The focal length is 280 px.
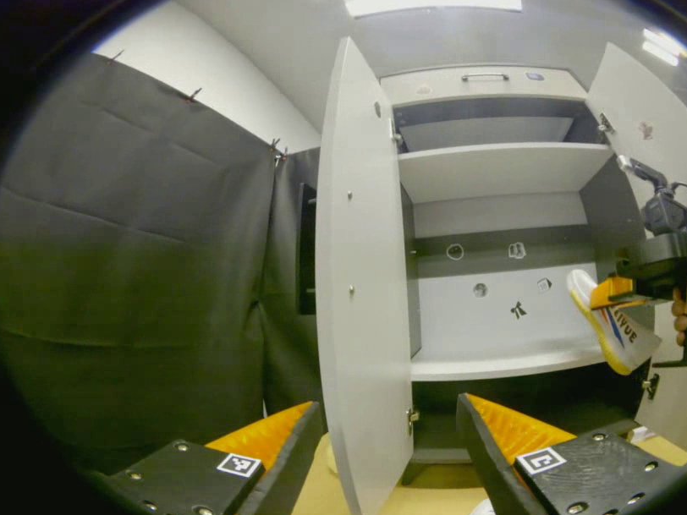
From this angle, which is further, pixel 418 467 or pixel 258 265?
pixel 258 265

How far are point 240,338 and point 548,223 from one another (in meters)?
1.073

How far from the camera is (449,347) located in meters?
0.609

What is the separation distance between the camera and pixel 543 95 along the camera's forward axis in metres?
0.424

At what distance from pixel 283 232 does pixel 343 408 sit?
0.966 meters

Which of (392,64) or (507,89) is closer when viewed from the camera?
(507,89)

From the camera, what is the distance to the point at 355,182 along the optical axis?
0.293 metres

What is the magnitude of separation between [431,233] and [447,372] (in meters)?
0.420

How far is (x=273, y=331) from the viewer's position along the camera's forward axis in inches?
39.16

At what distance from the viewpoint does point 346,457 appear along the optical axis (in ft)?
0.583

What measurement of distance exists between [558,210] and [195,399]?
4.279 feet

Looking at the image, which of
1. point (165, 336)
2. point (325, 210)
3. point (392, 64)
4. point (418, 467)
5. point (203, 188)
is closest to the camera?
point (325, 210)

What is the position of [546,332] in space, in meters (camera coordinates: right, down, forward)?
(0.498, 0.215, 0.511)

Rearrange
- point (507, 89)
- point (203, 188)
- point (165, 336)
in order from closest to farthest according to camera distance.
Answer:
1. point (507, 89)
2. point (165, 336)
3. point (203, 188)

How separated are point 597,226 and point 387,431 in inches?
27.44

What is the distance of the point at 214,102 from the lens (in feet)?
4.884

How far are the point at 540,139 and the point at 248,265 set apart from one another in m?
1.153

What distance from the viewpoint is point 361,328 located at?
257 millimetres

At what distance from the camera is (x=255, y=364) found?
920 mm

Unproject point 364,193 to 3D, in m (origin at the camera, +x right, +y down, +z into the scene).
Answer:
(0.023, -0.087, 0.312)

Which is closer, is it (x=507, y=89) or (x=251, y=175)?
(x=507, y=89)

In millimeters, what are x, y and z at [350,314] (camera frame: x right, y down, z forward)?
(6, 58, 239)

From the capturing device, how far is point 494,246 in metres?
0.600
